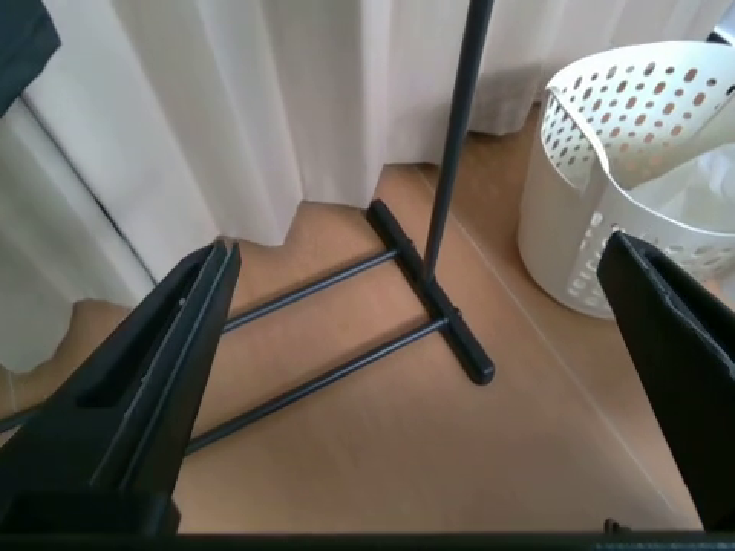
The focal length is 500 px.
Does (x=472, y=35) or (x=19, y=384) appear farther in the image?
(x=19, y=384)

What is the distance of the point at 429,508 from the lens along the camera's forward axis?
74.2cm

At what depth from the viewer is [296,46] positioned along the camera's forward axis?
766 millimetres

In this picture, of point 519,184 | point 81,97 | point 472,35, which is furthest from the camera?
point 519,184

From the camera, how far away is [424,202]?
1081 millimetres

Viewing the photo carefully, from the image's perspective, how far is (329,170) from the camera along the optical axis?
3.219ft

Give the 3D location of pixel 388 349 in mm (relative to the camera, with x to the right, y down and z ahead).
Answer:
(37, 130, 875)

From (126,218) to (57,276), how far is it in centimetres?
19.2

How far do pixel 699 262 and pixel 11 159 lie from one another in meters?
0.933

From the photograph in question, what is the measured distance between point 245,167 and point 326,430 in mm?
453

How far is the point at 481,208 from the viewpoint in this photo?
107.1cm

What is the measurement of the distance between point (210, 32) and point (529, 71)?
0.640 meters

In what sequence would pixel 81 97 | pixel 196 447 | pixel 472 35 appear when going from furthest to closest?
pixel 196 447 > pixel 81 97 > pixel 472 35

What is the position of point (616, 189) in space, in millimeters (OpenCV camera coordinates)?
(315, -110, 622)

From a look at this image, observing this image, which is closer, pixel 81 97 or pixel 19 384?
pixel 81 97

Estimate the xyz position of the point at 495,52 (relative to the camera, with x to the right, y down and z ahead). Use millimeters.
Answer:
(246, -427, 949)

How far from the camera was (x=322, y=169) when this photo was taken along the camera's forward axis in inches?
38.61

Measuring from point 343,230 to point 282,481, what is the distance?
500mm

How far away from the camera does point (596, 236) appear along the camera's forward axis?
0.713 m

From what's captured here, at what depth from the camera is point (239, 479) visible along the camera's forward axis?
777 mm

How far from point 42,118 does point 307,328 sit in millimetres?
507

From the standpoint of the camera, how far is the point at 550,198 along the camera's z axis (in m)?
0.752

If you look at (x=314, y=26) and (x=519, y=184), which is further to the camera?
(x=519, y=184)
